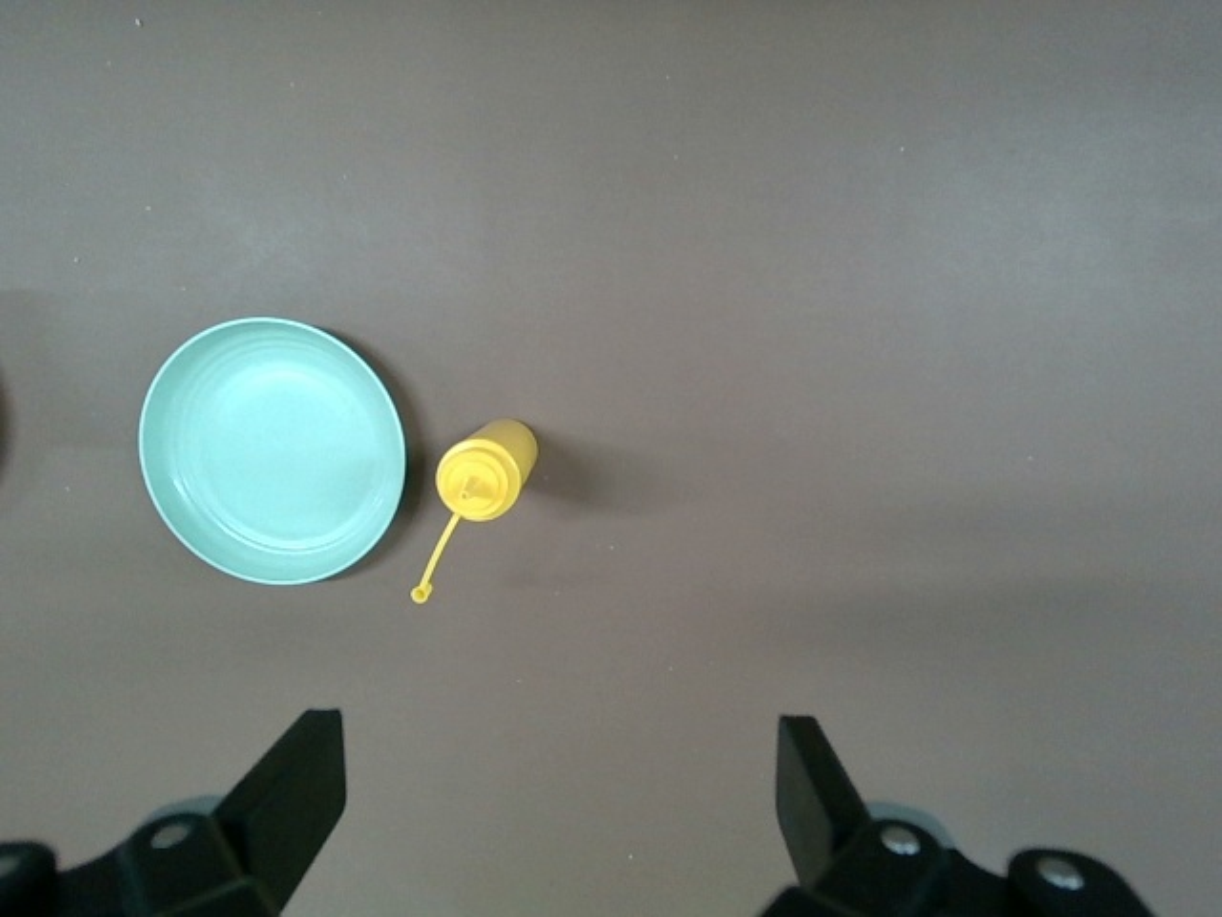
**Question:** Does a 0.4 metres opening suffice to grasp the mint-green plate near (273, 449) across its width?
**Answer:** Yes

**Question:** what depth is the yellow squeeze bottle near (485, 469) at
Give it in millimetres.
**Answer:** 407 millimetres

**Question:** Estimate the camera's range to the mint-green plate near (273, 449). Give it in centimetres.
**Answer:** 56.0 centimetres

